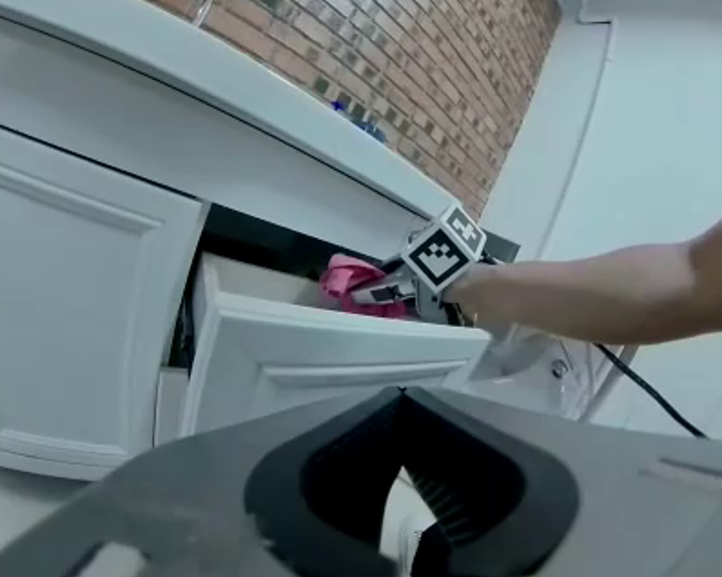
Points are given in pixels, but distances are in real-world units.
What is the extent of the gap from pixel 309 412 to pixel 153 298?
0.952 feet

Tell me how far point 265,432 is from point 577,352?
31.86 inches

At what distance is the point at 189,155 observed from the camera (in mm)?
240

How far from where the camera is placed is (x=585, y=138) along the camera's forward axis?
0.89m

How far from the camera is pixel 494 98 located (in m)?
0.97

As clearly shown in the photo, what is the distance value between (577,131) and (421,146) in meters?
0.82

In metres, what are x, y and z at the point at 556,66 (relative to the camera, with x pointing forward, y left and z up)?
(0.985, -1.074, 1.211)

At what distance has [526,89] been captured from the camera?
1.04 metres

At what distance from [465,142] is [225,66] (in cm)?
108.5

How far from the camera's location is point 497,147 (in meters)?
1.12

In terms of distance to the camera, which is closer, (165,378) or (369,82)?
(165,378)

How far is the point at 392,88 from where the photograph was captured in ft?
2.44

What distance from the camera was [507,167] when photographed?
3.873 ft

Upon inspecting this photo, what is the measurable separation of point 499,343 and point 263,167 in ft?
3.64

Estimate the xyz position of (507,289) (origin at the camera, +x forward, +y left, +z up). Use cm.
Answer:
(28.5, -16.4, -0.5)

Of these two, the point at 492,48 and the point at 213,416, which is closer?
the point at 213,416

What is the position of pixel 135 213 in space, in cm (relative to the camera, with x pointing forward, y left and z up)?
(23.9, 23.7, 6.9)

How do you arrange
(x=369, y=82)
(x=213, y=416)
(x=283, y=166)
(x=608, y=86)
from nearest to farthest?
(x=213, y=416) < (x=283, y=166) < (x=369, y=82) < (x=608, y=86)

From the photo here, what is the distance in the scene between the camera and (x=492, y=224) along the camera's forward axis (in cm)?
121.3

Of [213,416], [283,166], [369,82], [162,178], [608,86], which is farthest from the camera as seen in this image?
[608,86]

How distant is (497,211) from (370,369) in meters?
1.27

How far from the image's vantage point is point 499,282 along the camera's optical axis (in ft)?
0.95

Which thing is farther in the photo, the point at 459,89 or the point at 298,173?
the point at 459,89
